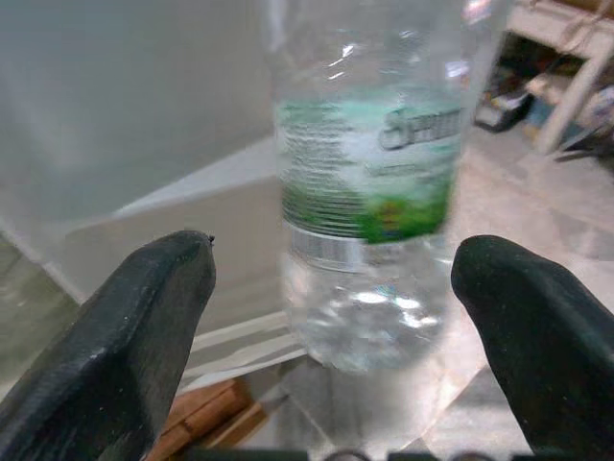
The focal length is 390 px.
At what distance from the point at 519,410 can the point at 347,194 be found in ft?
0.22

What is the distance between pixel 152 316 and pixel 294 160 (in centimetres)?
7.0

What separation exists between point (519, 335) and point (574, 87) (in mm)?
1362

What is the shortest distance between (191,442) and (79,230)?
0.59m

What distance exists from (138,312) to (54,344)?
0.040 feet

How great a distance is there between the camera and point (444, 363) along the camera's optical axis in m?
0.87

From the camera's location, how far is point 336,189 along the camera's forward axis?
0.377ft

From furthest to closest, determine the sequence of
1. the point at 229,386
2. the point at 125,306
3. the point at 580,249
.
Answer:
1. the point at 580,249
2. the point at 229,386
3. the point at 125,306

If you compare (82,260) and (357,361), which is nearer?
(357,361)

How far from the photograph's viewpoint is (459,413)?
807 mm

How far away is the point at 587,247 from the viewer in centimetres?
106.8

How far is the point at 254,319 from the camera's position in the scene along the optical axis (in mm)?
497

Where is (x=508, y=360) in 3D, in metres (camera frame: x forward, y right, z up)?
(0.078, 0.040, -0.026)

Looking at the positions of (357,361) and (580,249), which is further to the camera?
(580,249)

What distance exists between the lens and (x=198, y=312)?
94mm

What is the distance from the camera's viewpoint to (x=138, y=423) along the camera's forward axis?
0.07 m

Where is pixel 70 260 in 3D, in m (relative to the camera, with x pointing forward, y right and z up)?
(0.319, -0.196, -0.024)

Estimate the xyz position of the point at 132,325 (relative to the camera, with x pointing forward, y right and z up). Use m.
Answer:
(0.060, -0.027, -0.014)

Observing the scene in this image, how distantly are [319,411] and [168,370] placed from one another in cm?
81.9

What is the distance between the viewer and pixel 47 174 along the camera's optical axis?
11.63 inches

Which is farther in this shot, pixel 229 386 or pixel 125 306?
pixel 229 386

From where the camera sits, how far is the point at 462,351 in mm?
886

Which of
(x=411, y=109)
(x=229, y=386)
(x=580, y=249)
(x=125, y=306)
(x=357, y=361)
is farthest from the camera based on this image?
(x=580, y=249)
